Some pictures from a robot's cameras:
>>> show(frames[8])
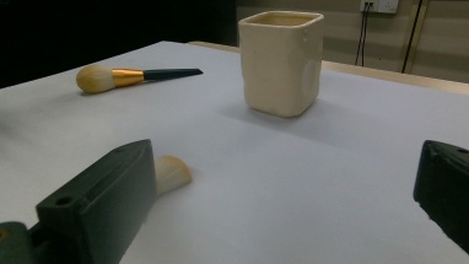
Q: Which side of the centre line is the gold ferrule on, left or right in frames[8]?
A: left
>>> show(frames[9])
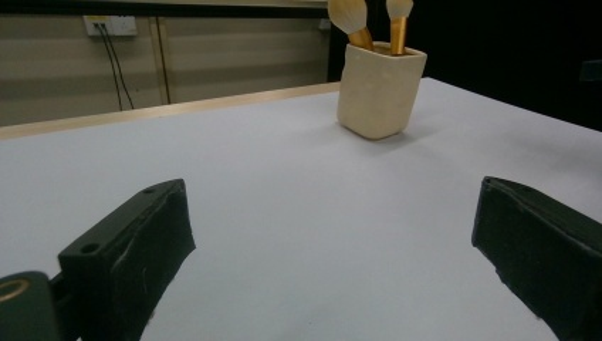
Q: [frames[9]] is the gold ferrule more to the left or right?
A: right
